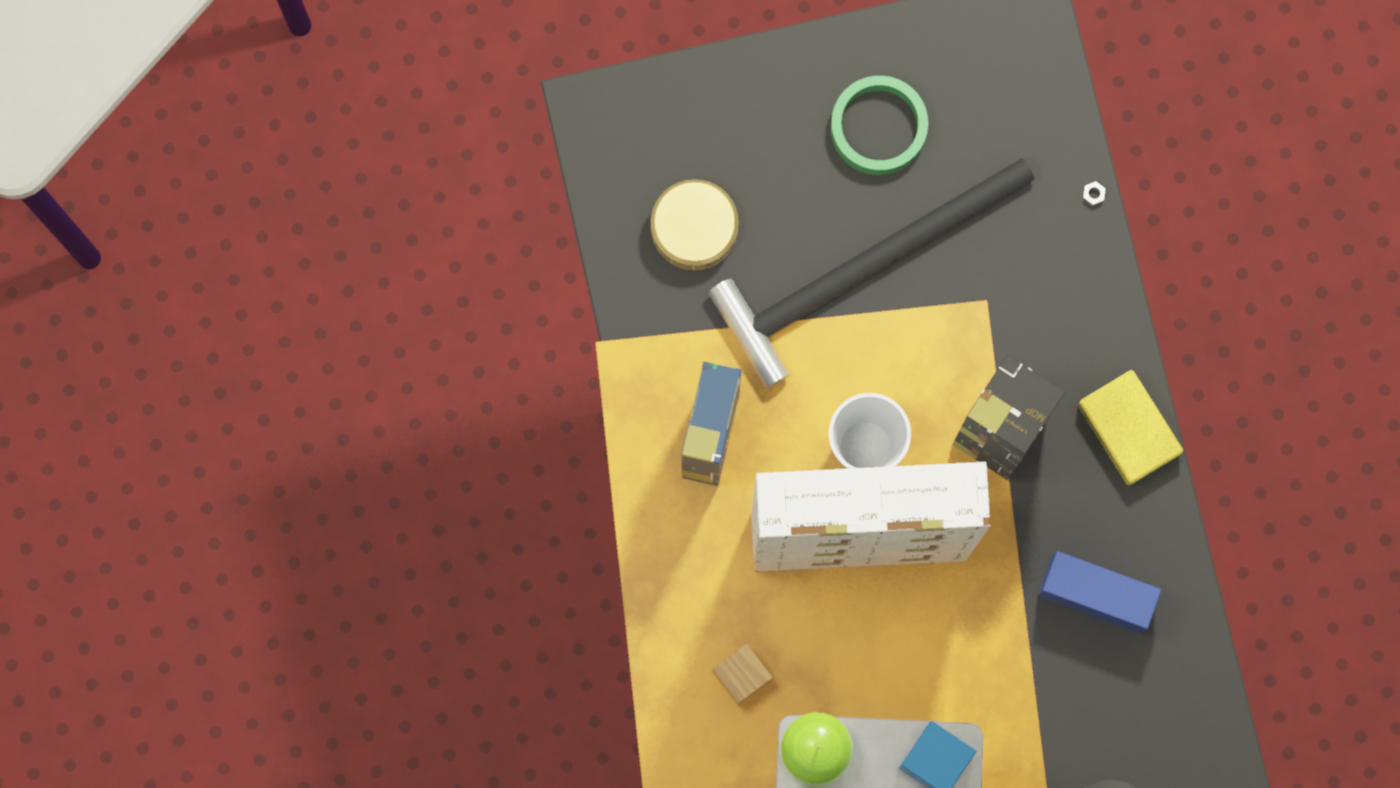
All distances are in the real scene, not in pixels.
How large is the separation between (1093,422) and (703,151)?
18.33 inches

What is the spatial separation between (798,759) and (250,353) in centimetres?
132.6

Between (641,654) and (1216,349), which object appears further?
(1216,349)

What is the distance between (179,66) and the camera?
439.7 cm

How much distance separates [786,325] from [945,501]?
0.373m

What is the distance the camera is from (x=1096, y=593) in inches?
135.53

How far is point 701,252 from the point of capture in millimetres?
3514

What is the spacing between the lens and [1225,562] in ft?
14.131

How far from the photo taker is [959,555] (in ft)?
11.317

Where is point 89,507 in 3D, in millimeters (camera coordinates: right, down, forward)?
(-727, 135, 4315)

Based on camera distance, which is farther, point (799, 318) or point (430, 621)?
point (430, 621)

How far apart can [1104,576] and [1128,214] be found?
3.323 feet

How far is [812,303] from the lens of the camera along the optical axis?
3518 mm

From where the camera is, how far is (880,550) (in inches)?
132.65

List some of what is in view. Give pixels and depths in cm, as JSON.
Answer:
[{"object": "sponge", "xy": [1129, 428], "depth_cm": 349.4}, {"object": "cube", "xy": [937, 758], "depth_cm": 324.2}]

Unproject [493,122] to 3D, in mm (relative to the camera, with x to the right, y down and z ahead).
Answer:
(-250, -328, 4387)

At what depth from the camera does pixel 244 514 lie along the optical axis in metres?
4.314

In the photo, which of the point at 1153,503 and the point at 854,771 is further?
the point at 1153,503
